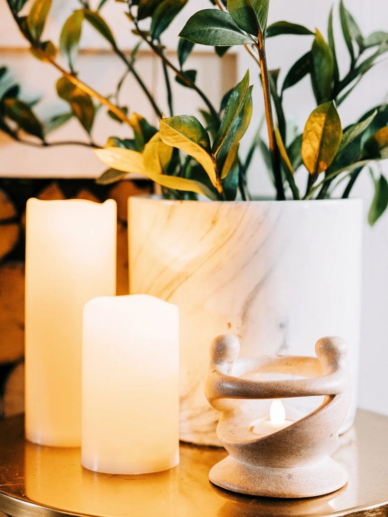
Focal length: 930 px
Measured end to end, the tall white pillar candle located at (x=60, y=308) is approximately 20.9 centimetres.
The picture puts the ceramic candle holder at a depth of 67.1 centimetres.
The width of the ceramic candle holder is 10.3 centimetres.
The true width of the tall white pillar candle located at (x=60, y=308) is 7.5 centimetres.
